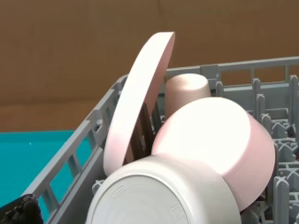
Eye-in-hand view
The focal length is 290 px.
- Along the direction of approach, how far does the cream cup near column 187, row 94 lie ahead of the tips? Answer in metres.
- 0.26 metres.
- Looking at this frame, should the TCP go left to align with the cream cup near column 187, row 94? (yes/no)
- No.
